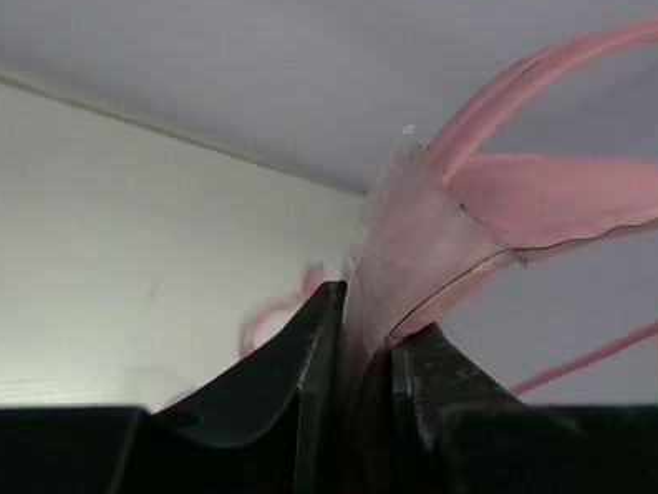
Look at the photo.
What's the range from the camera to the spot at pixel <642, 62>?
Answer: 785mm
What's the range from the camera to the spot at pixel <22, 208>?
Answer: 580mm
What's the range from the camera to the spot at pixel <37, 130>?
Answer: 622mm
